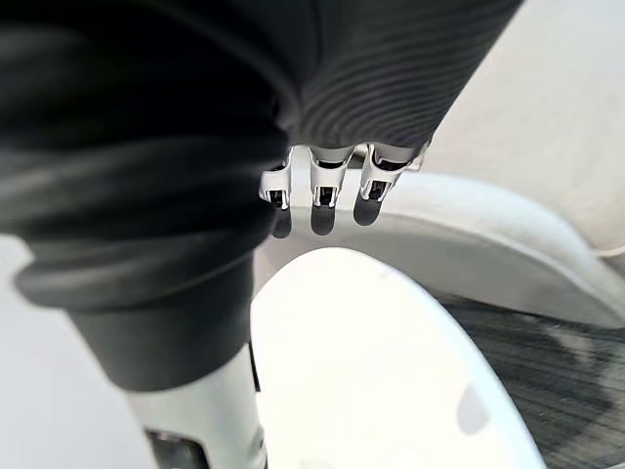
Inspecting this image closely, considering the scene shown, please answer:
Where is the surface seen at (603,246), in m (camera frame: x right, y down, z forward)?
(0.297, -0.001, 0.288)

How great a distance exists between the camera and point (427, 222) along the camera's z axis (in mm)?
277

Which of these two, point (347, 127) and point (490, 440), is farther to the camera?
point (490, 440)

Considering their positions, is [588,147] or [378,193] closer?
[378,193]

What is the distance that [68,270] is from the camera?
46 mm

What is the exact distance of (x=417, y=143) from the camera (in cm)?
9.0

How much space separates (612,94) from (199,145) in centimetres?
40.5

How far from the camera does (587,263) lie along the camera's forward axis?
0.30m

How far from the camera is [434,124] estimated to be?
81 millimetres

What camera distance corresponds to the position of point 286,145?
2.54 inches

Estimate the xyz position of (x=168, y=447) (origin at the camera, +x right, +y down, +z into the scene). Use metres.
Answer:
(-0.030, 0.045, 0.065)

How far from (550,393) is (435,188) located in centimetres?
53.5

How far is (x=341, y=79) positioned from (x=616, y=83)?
1.241ft

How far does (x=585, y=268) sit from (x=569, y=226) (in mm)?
49

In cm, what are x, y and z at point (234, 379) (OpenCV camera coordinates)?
(-1.6, 3.0, 6.8)

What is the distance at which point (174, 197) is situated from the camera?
47 millimetres

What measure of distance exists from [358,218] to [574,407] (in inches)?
24.80

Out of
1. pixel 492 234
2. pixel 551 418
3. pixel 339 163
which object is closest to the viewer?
pixel 339 163

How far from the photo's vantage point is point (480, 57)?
63 mm

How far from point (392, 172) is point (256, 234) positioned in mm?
87

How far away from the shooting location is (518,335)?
61.6 cm

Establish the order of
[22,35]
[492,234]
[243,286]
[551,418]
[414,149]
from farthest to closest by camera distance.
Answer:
[551,418] → [492,234] → [414,149] → [243,286] → [22,35]
